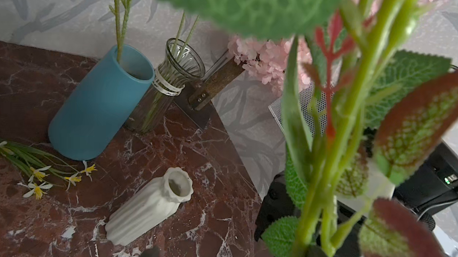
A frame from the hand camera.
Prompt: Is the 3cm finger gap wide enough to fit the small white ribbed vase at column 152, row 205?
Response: Nope

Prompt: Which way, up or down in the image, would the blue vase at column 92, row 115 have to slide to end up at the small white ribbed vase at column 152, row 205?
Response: Down

